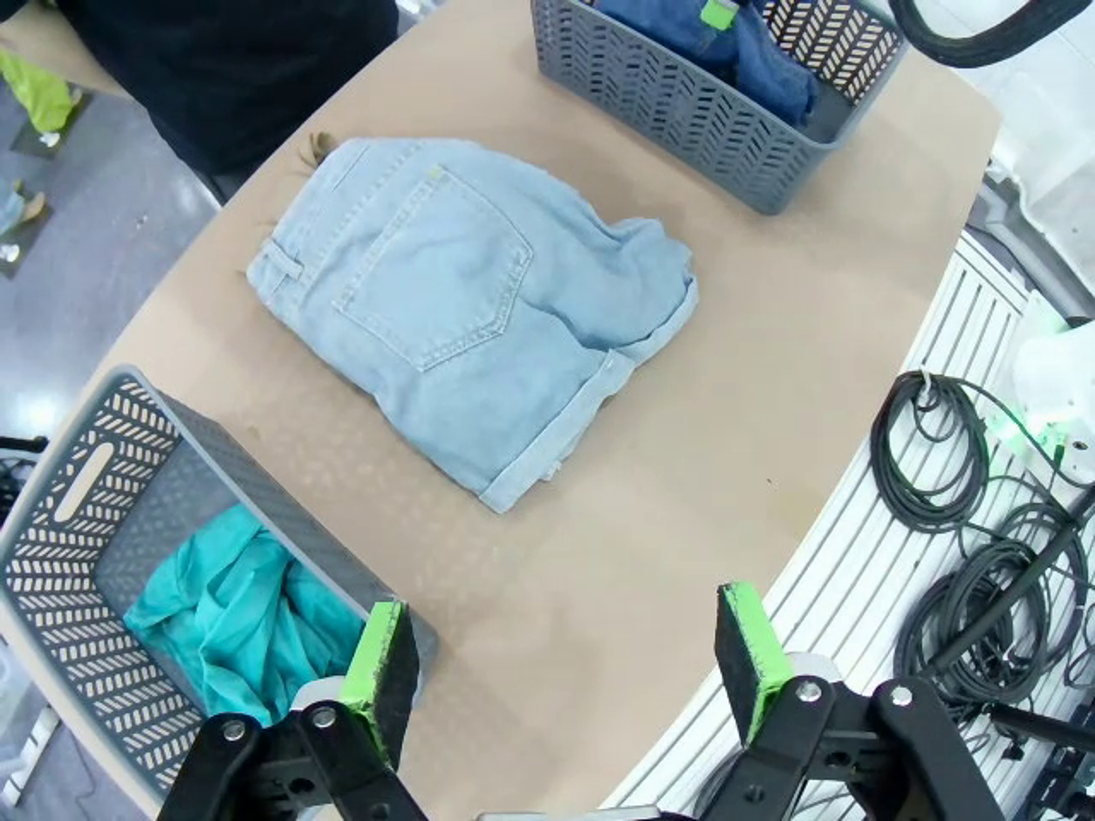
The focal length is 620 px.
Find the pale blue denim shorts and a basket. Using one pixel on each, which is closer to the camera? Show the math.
Pale blue denim shorts: at (442, 272), depth ≈ 41.8 cm
Basket: at (633, 77), depth ≈ 46.5 cm
Compare the depths: 41.8 < 46.5
Answer: pale blue denim shorts
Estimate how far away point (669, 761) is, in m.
0.55
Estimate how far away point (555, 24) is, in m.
0.46
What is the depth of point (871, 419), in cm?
48.0
